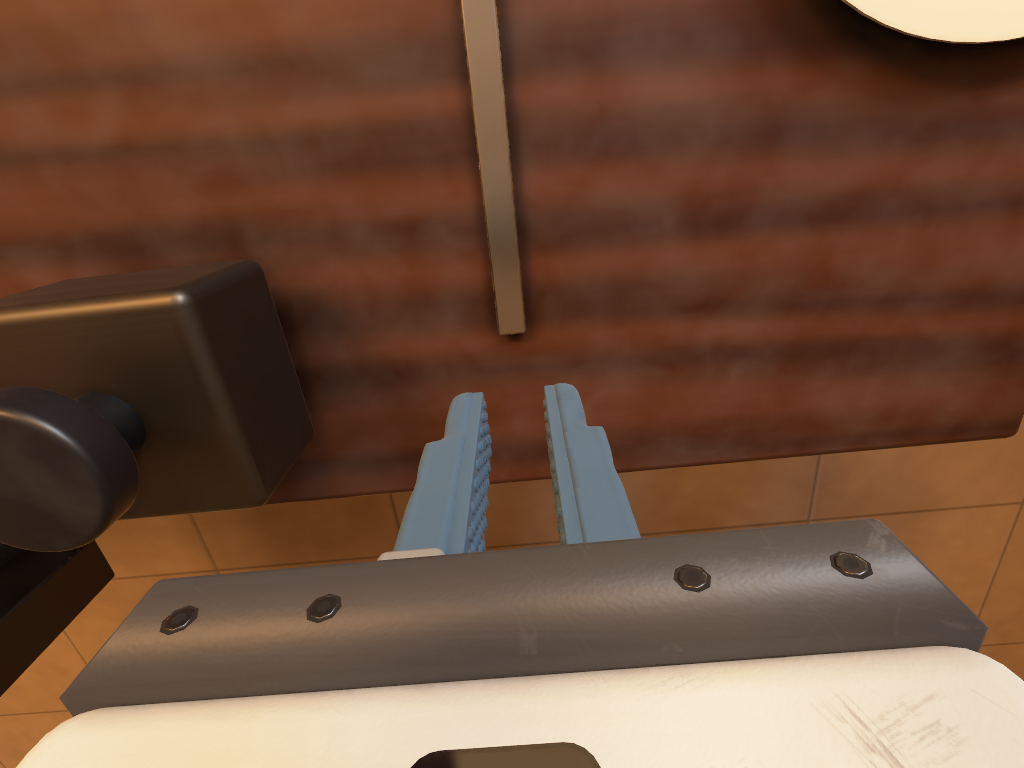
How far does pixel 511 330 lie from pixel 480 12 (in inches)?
6.54

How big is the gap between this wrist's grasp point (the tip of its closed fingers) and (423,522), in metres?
0.067

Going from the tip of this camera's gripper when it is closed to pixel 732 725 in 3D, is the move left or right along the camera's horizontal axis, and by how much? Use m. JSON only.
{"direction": "right", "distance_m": 0.020}

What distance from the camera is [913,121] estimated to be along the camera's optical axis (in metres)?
0.275

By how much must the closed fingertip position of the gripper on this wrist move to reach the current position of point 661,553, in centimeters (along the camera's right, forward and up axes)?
(2.0, -9.2, -1.4)

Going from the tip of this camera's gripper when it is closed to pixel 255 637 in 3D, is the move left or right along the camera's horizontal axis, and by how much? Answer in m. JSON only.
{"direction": "left", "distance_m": 0.035}

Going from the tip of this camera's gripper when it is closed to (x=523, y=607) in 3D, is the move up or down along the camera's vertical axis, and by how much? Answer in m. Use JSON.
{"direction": "down", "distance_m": 0.019}

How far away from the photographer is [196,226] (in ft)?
0.980

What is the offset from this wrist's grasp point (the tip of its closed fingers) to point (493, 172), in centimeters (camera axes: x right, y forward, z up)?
(-1.2, 11.5, 12.8)

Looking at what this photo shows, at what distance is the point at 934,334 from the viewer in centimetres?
32.6

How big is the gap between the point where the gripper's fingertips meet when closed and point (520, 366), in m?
0.174

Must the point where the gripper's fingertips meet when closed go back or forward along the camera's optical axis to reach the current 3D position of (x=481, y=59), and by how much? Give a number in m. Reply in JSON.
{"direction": "forward", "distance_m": 0.093}

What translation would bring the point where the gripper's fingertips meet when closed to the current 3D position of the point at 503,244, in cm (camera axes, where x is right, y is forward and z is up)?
(-0.7, 13.1, 9.3)

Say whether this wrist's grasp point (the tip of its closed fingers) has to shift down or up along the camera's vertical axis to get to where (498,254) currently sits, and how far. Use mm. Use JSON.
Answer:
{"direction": "up", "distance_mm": 87}

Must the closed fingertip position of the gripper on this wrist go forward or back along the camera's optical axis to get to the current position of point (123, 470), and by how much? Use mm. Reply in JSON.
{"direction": "forward", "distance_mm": 42}

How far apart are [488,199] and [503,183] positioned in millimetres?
12

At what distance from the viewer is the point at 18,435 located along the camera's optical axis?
18.6 centimetres

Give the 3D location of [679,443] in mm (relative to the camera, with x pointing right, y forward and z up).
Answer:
(121, 361, -43)

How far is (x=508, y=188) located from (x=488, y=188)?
0.011m

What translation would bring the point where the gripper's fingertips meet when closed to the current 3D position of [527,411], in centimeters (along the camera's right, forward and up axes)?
(0.9, 18.7, -0.9)
